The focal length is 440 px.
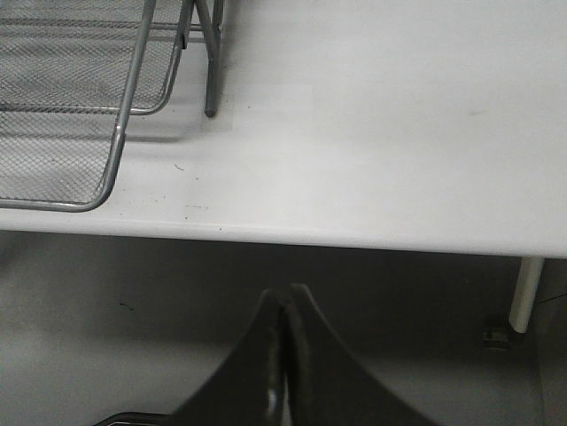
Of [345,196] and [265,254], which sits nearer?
[345,196]

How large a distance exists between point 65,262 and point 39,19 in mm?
842

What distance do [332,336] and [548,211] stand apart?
1.129 feet

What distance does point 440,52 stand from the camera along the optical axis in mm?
423

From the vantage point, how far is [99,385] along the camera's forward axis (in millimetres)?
1044

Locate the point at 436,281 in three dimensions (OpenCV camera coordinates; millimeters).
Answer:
(364, 184, 1024)

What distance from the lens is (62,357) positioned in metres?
1.08

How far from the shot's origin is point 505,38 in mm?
424

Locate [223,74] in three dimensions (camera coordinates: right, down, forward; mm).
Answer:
(-56, -126, 429)

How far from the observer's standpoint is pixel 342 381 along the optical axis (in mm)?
70

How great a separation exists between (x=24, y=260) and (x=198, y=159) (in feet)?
3.28

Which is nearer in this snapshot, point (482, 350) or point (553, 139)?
point (553, 139)

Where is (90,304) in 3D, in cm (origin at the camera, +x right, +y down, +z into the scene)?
(-48.1, 25.8, 111.3)

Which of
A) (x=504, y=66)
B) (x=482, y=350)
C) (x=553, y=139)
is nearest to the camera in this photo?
(x=553, y=139)

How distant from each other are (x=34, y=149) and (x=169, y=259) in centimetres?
69.2

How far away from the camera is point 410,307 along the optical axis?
3.319ft

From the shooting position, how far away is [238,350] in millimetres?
82

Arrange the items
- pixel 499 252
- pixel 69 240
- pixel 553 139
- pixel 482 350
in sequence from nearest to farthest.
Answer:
pixel 499 252, pixel 553 139, pixel 482 350, pixel 69 240

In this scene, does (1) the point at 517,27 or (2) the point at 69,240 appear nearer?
(1) the point at 517,27

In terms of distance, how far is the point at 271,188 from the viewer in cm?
38.2

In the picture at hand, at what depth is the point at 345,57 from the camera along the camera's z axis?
0.43m

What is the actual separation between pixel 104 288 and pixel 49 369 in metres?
0.22

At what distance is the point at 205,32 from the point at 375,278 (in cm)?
78.1
